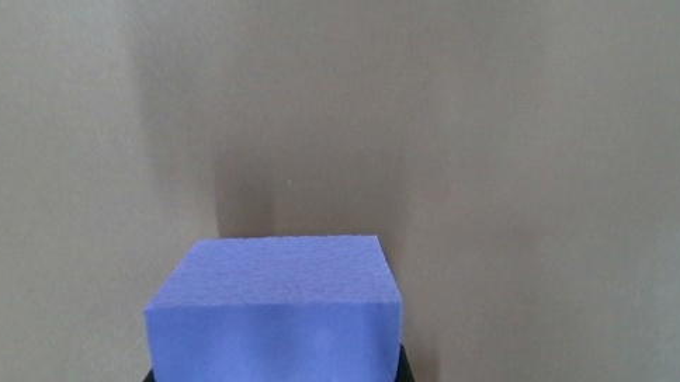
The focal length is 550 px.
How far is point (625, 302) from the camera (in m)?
0.224
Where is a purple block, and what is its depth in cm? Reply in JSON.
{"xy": [274, 333], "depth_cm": 12.5}
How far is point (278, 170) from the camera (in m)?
0.201
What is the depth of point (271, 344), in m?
0.126
